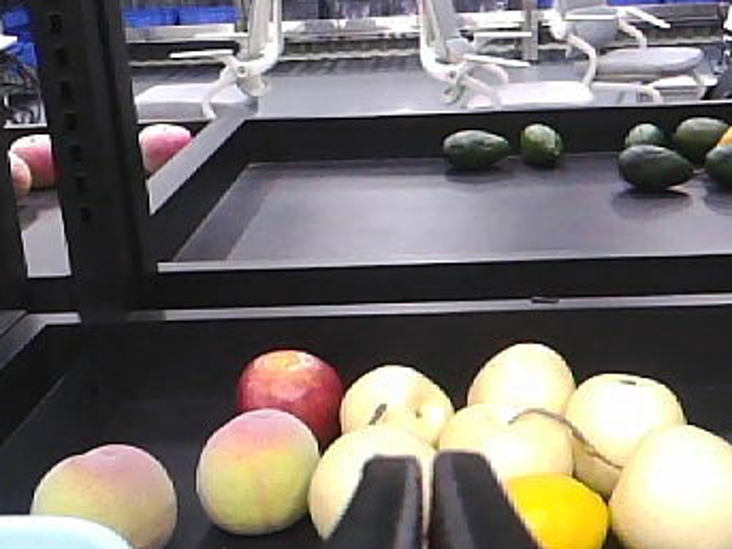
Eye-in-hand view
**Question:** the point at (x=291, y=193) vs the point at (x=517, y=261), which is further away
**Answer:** In this photo, of the point at (x=291, y=193) and the point at (x=517, y=261), the more distant one is the point at (x=291, y=193).

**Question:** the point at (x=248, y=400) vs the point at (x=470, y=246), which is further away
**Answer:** In this photo, of the point at (x=248, y=400) and the point at (x=470, y=246), the more distant one is the point at (x=470, y=246).

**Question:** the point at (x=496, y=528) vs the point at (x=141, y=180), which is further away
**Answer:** In this photo, of the point at (x=496, y=528) and the point at (x=141, y=180), the more distant one is the point at (x=141, y=180).

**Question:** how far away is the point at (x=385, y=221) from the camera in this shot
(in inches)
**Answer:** From the viewpoint of this photo, the point at (x=385, y=221) is 49.8 in away.

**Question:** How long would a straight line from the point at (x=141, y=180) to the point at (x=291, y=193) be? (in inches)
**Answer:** The distance from the point at (x=141, y=180) to the point at (x=291, y=193) is 20.3 in.

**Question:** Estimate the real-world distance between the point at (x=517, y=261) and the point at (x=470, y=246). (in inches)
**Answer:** The distance of the point at (x=517, y=261) from the point at (x=470, y=246) is about 10.2 in.

